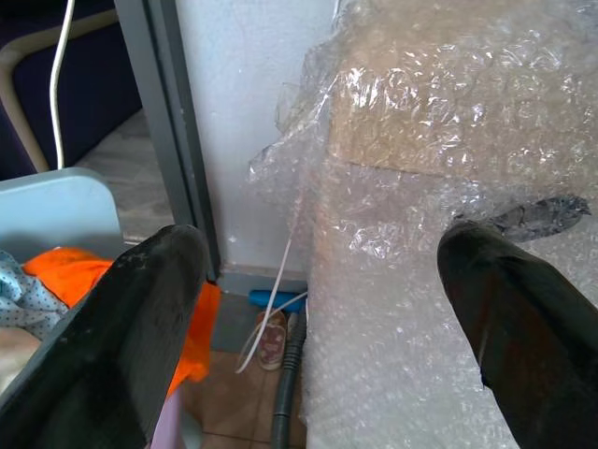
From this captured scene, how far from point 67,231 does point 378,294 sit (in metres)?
0.358

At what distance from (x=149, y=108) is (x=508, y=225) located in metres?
0.720

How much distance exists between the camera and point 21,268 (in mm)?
346

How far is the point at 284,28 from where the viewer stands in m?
0.657

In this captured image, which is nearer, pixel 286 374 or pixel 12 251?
pixel 12 251

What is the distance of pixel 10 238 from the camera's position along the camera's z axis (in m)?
0.374

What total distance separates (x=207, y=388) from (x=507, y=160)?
87.7 cm

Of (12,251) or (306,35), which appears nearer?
(12,251)

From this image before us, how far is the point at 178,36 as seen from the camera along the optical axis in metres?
0.681

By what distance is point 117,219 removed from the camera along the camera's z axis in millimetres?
432

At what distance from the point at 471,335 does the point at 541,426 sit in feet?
0.076

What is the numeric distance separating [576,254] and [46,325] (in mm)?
404

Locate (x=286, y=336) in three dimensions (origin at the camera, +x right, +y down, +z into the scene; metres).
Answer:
(-0.041, 0.283, 0.923)

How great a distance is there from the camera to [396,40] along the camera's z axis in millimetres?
150

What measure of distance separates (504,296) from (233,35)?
2.364ft

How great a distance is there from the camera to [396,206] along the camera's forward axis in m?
0.178

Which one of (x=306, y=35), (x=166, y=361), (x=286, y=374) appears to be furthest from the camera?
(x=286, y=374)

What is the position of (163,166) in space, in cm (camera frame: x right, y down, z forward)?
(-30.2, -12.3, 80.6)

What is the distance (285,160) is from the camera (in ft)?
0.637

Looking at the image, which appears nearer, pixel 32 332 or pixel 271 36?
pixel 32 332

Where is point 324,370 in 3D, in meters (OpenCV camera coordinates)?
(0.017, 0.118, 0.294)

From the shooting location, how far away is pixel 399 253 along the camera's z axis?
0.190 meters

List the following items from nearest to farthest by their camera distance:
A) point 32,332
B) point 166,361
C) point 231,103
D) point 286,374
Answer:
point 166,361
point 32,332
point 231,103
point 286,374
